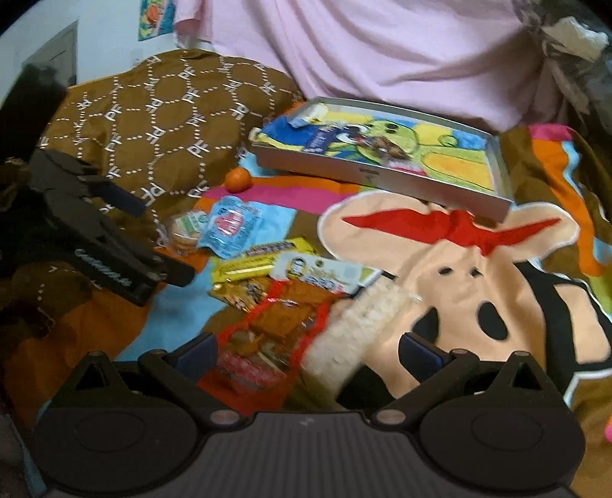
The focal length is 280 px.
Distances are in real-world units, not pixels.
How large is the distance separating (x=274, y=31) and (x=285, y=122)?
0.261 meters

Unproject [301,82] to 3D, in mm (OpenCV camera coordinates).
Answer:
(-15, -385, 502)

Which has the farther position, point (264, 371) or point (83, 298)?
point (83, 298)

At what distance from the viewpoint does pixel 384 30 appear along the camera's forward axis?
414mm

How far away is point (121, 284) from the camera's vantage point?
0.123 m

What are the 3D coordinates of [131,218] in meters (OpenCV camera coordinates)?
(-0.220, -0.060, 0.299)

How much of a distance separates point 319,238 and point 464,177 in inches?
9.41

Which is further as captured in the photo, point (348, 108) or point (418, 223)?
point (348, 108)

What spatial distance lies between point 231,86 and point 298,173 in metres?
0.224

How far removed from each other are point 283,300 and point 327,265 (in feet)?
0.194

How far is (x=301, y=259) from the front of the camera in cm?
27.2

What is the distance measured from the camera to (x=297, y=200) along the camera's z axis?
0.342 metres

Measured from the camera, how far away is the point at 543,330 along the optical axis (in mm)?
156

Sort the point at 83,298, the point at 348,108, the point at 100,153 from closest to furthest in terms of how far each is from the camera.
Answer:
the point at 83,298 → the point at 100,153 → the point at 348,108

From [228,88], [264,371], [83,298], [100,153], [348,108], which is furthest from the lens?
[348,108]

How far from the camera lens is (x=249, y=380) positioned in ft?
0.578

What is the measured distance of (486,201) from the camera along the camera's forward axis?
0.277m

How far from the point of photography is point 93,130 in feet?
1.062

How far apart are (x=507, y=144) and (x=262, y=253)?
41.2cm

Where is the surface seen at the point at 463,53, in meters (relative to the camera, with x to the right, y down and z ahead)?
(0.310, -0.427, 0.381)

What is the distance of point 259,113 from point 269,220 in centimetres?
23.2

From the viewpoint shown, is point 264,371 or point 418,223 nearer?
point 264,371

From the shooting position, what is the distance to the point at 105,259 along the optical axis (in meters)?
0.114
